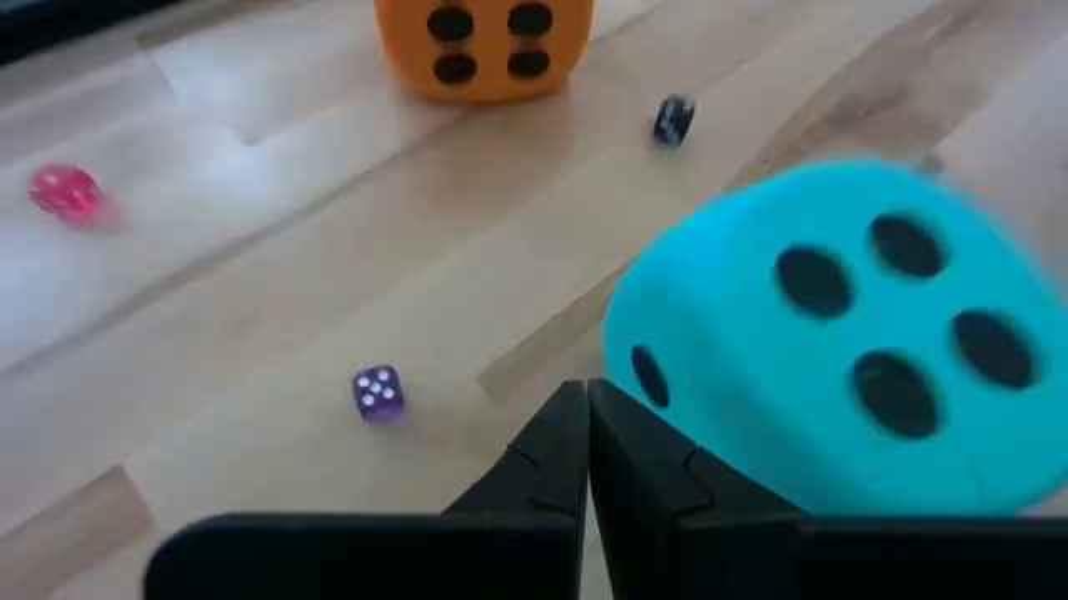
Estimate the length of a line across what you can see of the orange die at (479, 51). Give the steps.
Actual size ~ 7.7 cm
Edges: (386, 51), (583, 51)
Size in pixels = 583 - 386 = 197 px
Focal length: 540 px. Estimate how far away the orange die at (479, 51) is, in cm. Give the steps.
Distance = focal length * actual size / size in pixels = 540 * 7.7 / 197 = 21.1 cm
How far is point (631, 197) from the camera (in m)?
0.22
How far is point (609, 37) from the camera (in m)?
0.26
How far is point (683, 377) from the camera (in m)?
0.11
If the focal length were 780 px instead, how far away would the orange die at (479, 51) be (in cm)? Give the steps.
Distance = focal length * actual size / size in pixels = 780 * 7.7 / 197 = 30.5 cm
